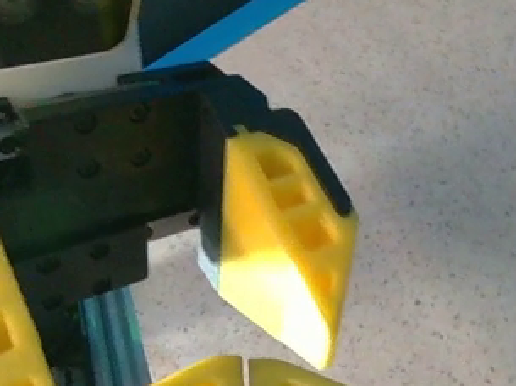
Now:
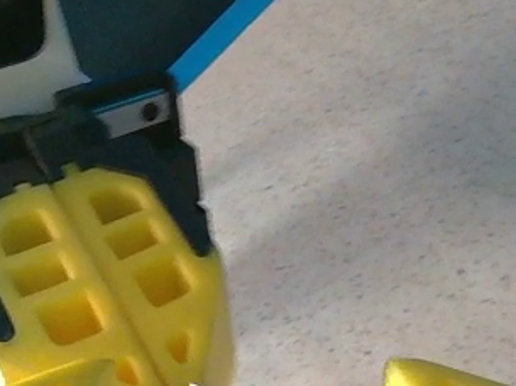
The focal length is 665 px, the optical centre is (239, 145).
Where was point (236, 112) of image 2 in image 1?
hidden
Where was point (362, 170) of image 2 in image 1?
[348, 188]
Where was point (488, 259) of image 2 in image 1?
[445, 297]
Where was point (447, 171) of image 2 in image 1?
[425, 208]
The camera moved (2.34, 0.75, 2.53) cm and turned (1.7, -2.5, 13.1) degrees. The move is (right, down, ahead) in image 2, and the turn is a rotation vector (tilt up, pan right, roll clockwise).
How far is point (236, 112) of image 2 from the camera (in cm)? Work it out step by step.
Same point in image 1: hidden, so can't triangulate
Depth ≈ 62.7 cm
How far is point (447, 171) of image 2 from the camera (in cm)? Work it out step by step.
Same point in image 1: (425, 208)
Lens distortion: small
With the camera's turn undone = (425, 208) rotated by (-1.7, 2.5, -13.1) degrees = (469, 181)
Shift in x = 469 − 447 = 22 px
Pixels from centre = 469 − 239 = 230 px
Depth = (focal length × move right − pixels from centre × move ahead) / shift = (665 × 2.34 − 230 × 2.53) / 22 = (1556.1 − 581.9) / 22 = 974.2 / 22 = 44.3 cm
